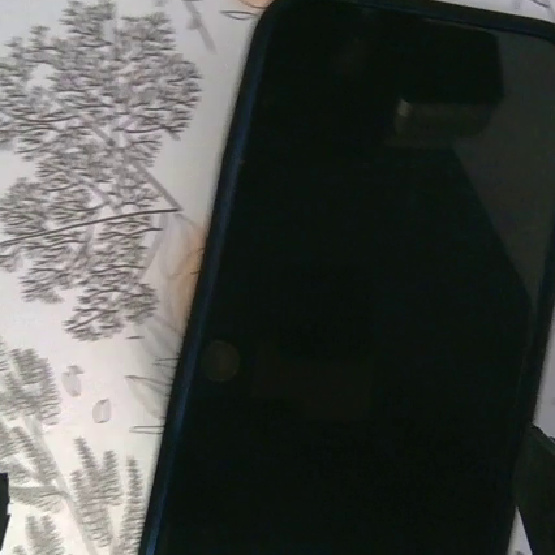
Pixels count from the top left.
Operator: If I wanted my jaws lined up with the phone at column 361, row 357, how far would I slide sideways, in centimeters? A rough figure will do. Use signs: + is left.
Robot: -2
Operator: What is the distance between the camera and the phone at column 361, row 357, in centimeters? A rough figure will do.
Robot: 13
